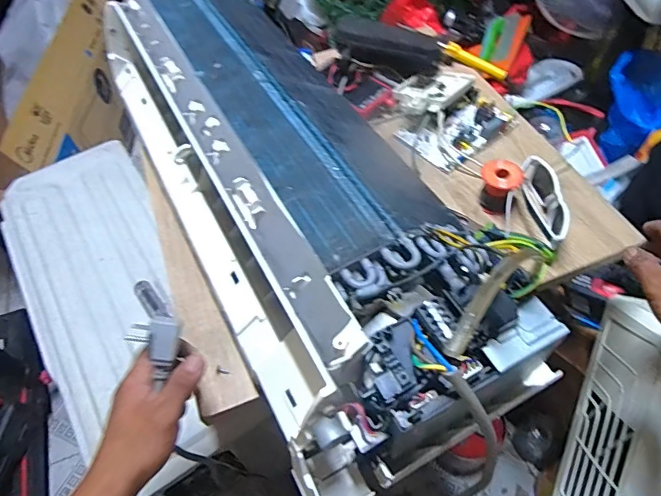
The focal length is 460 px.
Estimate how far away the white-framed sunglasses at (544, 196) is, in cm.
62.2
